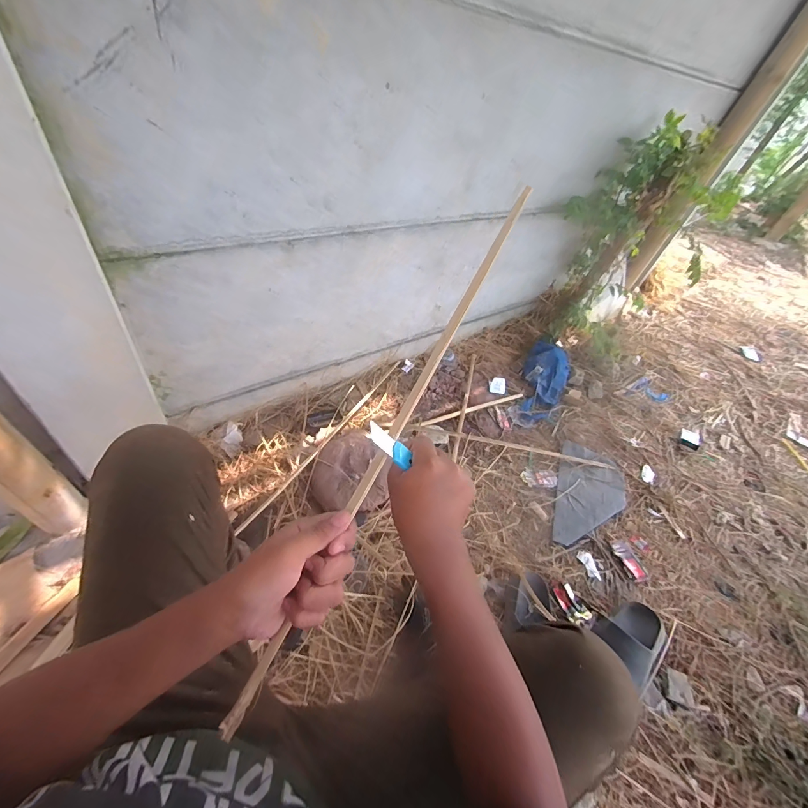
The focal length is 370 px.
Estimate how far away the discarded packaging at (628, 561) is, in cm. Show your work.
Edge pixels: (615, 540), (643, 582)
True span ≈ 13.6 cm
Span in pixels = √((643 - 615)² + (582 - 540)²) = 50 px
Depth = focal length · true span / span in pixels = 370 · 13.6 / 50 = 100.6 cm
